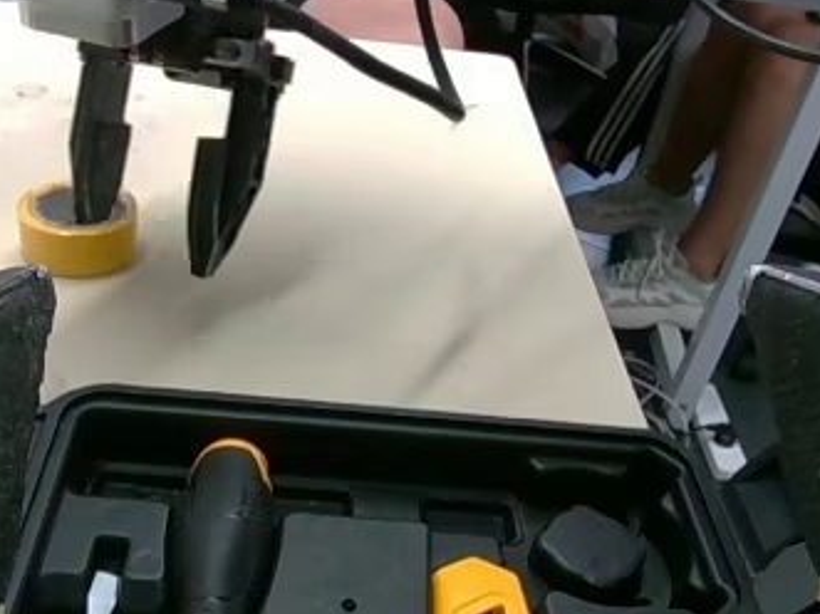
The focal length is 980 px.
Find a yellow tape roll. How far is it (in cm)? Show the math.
Location: (78, 253)
Opposite edges: (21, 227), (135, 236)
Size in the image = √((135 - 21)² + (236 - 227)²) = 114 px
Actual size ≈ 4.4 cm
Depth = focal length × actual size / size in the image = 980 × 4.4 / 114 = 37.8 cm
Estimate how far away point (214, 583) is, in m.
0.240
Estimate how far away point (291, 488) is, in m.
0.289
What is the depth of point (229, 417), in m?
0.281
